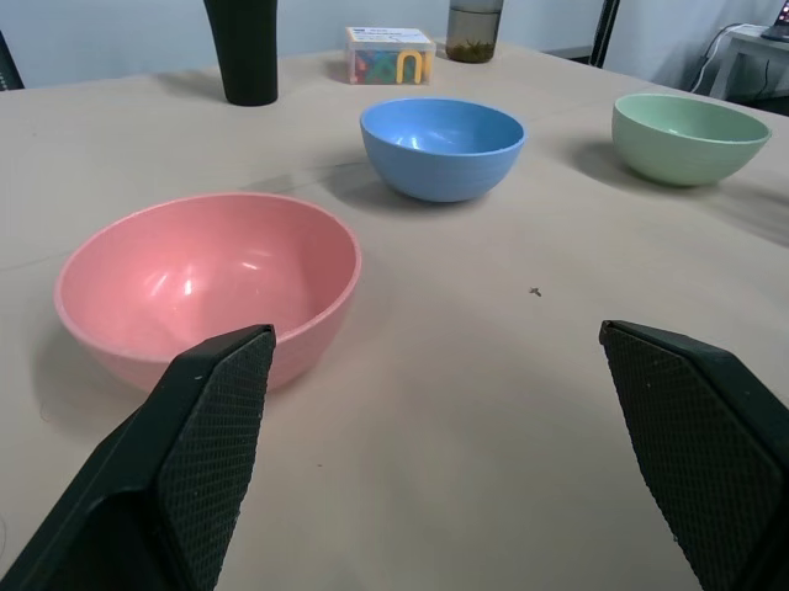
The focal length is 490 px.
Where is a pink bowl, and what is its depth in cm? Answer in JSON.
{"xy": [206, 285], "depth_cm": 28.0}
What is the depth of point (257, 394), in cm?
9.2
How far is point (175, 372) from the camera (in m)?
0.07
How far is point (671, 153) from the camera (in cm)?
40.8
